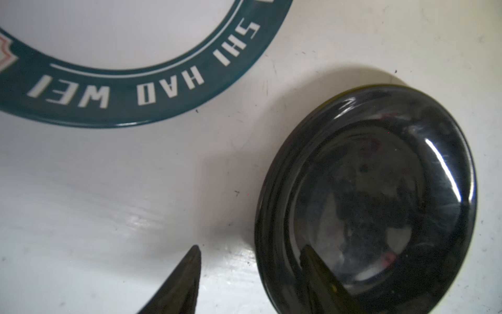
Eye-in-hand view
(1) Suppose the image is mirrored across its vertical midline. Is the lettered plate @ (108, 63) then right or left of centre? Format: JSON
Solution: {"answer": "right"}
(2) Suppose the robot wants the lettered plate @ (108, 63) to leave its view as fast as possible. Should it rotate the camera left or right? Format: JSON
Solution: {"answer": "right"}
